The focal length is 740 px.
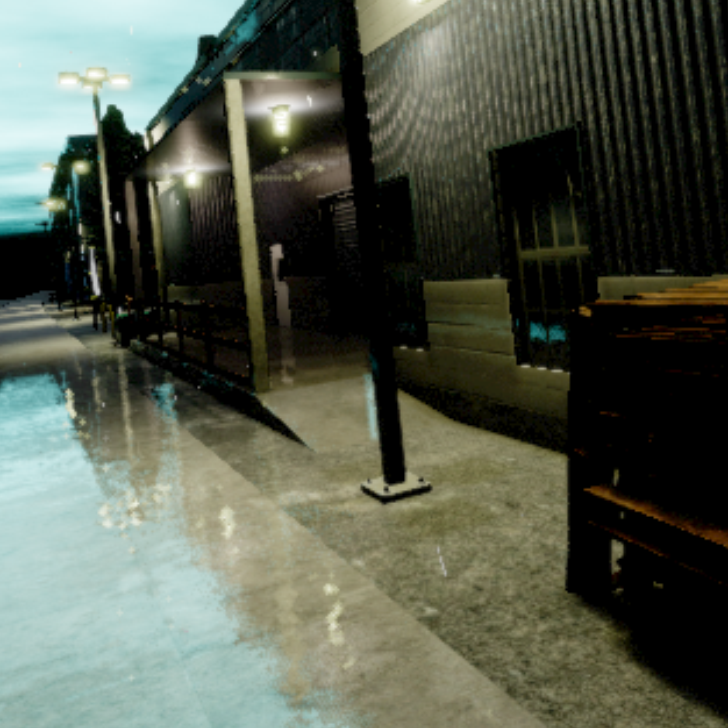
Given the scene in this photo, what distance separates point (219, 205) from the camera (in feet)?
77.1

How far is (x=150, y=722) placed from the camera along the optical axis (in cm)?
398

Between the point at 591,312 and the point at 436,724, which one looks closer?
the point at 436,724

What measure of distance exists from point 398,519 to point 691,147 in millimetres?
4053

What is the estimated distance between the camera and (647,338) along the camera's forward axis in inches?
160

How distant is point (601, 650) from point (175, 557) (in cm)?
312

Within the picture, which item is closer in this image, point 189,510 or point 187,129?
point 189,510

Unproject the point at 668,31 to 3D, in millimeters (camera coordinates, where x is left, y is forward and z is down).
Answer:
(-2572, 5830, -2804)

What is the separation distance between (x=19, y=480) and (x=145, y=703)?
17.9 feet

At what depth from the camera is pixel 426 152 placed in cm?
968

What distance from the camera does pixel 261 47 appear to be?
1543 centimetres

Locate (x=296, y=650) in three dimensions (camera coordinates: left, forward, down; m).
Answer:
(0.37, 4.47, 1.51)

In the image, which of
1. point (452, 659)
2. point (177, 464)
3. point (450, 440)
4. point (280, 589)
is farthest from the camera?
point (450, 440)

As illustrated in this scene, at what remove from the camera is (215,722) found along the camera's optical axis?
392cm

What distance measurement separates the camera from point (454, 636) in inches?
193

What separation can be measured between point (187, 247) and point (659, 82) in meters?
20.1

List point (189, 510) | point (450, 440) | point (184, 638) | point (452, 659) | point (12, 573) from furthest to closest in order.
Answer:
point (450, 440) → point (189, 510) → point (12, 573) → point (184, 638) → point (452, 659)

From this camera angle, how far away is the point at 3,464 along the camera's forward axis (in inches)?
383

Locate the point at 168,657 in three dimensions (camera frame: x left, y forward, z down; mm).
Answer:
(1091, 4567, 1575)

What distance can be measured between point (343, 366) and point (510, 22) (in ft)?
23.9

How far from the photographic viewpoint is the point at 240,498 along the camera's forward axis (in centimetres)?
724

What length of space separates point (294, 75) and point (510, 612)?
9028 millimetres
